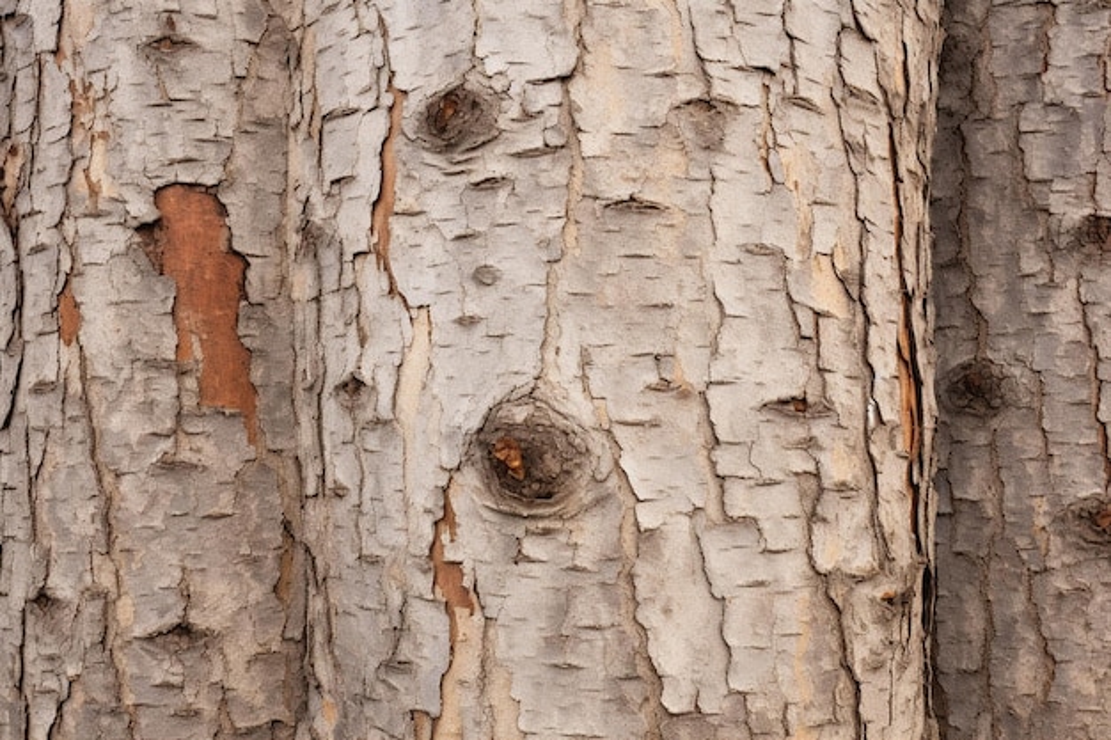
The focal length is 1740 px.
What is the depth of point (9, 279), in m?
0.93
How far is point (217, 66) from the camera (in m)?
0.91
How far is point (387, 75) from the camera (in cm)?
81.8
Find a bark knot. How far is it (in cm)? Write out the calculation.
Position in the image: (536, 460)
Opposite edges: (472, 440), (602, 480)
Span in pixels = √((602 − 472)² + (480 − 440)²) = 136 px
True span ≈ 6.0 cm
Depth = focal length × true span ÷ span in pixels = 1740 × 6.0 ÷ 136 = 76.8 cm
